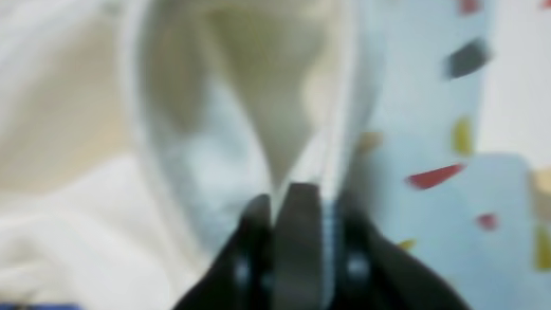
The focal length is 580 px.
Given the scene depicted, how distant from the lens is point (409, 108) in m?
0.144

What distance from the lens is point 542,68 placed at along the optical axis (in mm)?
130

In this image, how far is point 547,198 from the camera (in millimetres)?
126

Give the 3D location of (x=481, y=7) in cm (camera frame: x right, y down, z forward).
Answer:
(4.8, -3.4, 13.8)

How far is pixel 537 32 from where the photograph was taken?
0.132 meters

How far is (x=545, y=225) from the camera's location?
12.6 centimetres

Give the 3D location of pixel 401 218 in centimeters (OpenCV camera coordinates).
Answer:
(3.1, 1.6, 14.2)

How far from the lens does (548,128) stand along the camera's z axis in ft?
0.420

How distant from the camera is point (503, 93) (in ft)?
0.438

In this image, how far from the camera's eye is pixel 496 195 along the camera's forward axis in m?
0.132

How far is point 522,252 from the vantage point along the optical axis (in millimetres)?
127

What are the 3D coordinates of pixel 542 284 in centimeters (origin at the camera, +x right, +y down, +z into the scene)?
(6.0, 2.9, 12.4)

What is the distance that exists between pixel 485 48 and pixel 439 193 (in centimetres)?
3.5
